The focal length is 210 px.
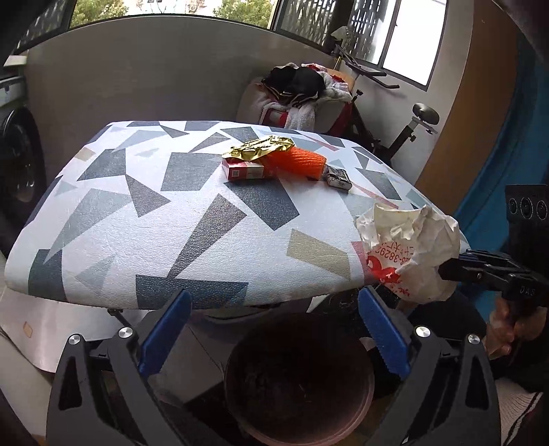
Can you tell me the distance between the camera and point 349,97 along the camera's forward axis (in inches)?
40.99

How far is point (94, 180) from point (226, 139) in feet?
1.075

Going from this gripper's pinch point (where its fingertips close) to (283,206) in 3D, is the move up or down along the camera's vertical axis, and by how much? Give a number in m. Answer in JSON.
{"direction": "up", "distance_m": 0.067}

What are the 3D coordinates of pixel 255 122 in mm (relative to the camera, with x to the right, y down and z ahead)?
(-112, -655, 1194)

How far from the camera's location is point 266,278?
223mm

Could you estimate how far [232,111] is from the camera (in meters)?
1.268

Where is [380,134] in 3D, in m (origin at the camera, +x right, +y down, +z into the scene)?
(0.896, -0.779, 1.471)

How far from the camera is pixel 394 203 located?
0.427 meters

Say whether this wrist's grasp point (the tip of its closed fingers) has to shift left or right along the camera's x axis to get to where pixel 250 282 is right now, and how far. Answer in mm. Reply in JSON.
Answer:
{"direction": "left", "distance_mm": 23}

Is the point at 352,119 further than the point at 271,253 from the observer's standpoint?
Yes

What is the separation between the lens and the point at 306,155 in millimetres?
399

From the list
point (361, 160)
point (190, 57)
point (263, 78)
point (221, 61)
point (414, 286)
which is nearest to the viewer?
point (414, 286)

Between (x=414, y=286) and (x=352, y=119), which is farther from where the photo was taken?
(x=352, y=119)

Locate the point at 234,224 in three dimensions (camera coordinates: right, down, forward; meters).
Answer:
(-0.049, -0.004, 0.270)

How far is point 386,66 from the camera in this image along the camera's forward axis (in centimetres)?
127.5

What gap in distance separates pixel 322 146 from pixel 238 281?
0.527 metres

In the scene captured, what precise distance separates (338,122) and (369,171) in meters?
0.865

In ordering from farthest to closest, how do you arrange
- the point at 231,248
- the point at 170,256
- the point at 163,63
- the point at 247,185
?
the point at 163,63 > the point at 247,185 > the point at 231,248 > the point at 170,256

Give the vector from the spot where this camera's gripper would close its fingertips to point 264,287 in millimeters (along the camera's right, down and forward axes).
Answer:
(-9, 28, 86)

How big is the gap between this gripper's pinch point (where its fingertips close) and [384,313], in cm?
7.1

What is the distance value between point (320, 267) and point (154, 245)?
0.199 metres

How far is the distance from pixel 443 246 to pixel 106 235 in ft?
1.151

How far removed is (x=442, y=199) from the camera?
86.2 centimetres

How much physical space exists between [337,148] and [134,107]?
104.9cm

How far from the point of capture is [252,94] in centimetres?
115.1

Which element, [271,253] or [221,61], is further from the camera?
[221,61]

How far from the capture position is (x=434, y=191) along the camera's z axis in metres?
0.889
